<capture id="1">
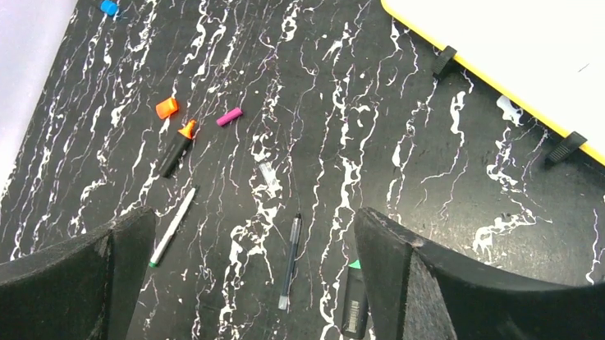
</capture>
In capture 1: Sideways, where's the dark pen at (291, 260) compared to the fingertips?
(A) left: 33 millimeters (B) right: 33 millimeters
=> (B) right: 33 millimeters
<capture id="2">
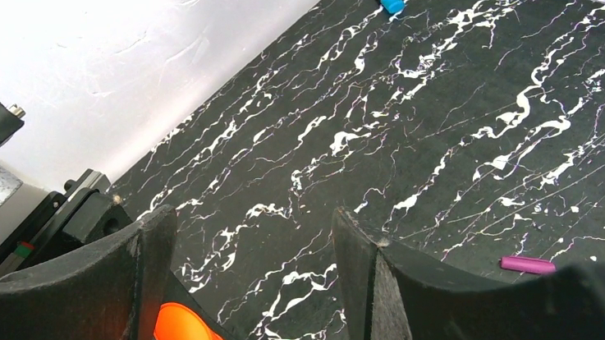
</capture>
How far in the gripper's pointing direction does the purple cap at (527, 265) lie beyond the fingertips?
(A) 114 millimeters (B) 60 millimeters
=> (B) 60 millimeters
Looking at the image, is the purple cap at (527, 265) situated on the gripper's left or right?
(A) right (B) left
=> (A) right
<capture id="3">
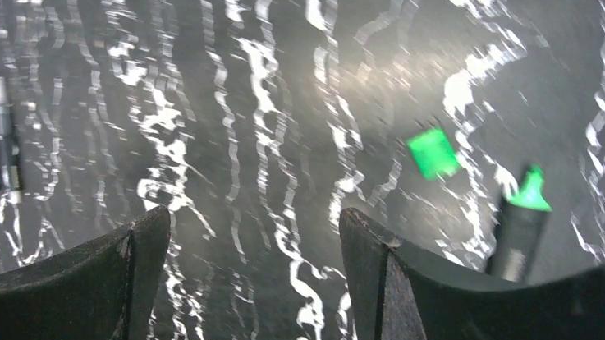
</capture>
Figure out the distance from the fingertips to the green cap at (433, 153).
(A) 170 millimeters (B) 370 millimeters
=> (A) 170 millimeters
